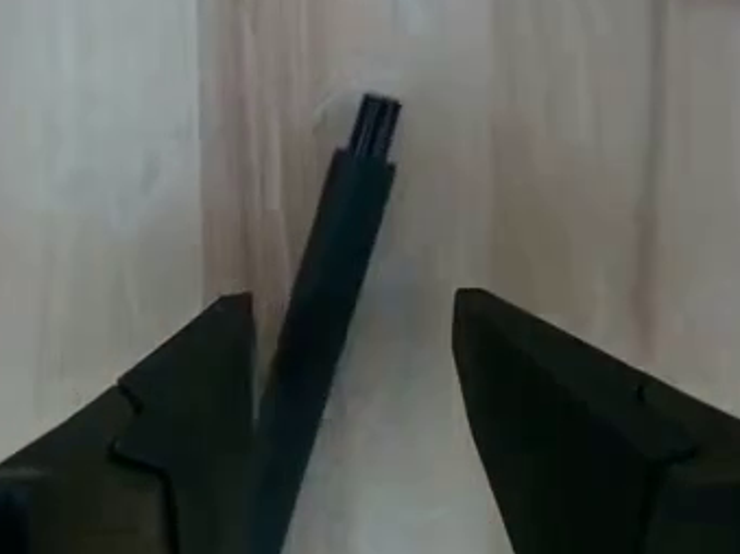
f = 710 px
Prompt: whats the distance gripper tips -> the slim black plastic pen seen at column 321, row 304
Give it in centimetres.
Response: 0.4 centimetres

